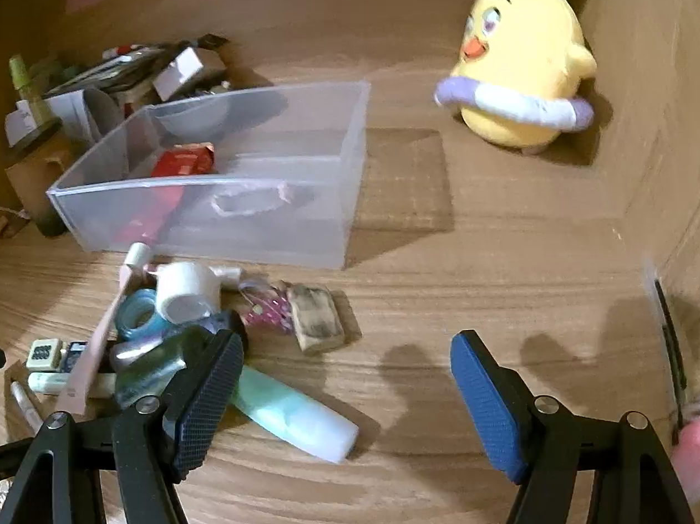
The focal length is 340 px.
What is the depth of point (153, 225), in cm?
22.0
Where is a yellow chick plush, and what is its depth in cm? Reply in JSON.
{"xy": [524, 60], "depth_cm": 22.8}
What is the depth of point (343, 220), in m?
0.199
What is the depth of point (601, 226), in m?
0.227
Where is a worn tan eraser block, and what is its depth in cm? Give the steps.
Position in the image: (318, 330)
Endpoints: (293, 321), (336, 311)
Size in pixels = sqrt((336 - 293)^2 + (321 - 311)^2) = 44 px
Actual size: about 2.4 cm
Depth = focal length * actual size / size in pixels = 340 * 2.4 / 44 = 18.5 cm
